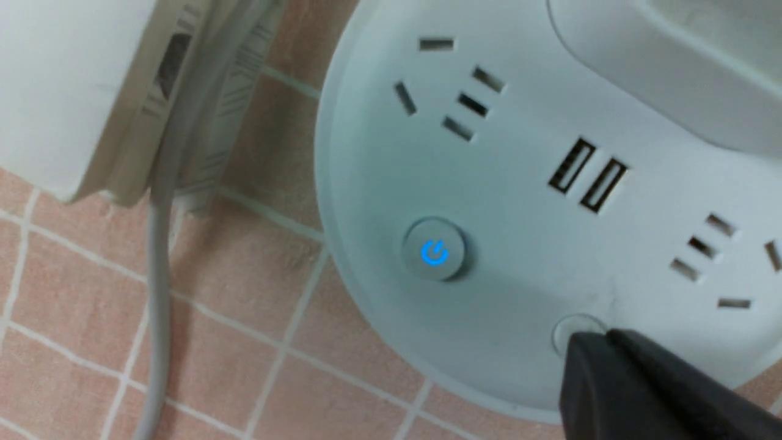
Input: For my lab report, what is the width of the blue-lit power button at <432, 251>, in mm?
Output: The estimated width of the blue-lit power button at <432, 251> is 15 millimetres.
